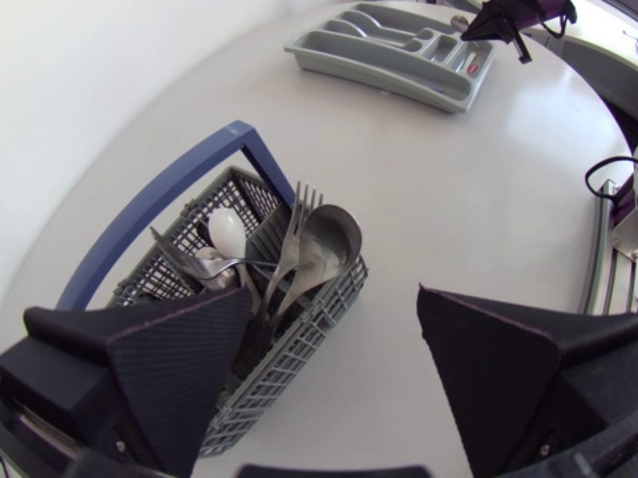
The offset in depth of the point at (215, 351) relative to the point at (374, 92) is -38.6 cm.
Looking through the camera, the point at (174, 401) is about 5.9 cm away.
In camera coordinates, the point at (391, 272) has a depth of 32.3 cm.
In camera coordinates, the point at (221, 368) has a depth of 8.2 cm.
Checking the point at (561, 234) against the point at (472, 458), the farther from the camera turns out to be the point at (561, 234).
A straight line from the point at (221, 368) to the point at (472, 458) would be 8.0 cm long.
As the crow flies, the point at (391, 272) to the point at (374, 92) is 32.0 cm.
